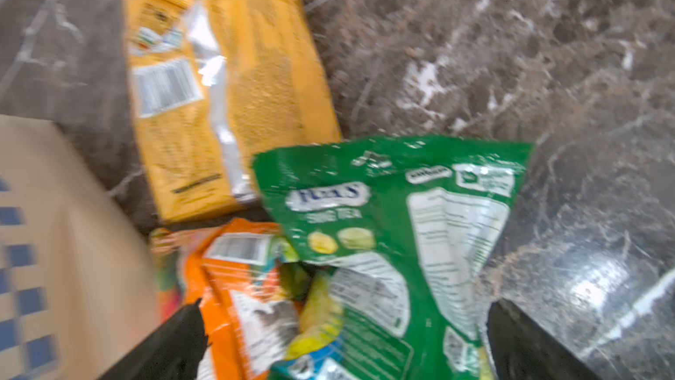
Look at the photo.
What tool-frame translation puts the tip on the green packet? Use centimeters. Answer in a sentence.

Relative to the gripper's fingertips, the green packet is positioned 1.9 cm to the right, 0.0 cm up and 5.2 cm forward.

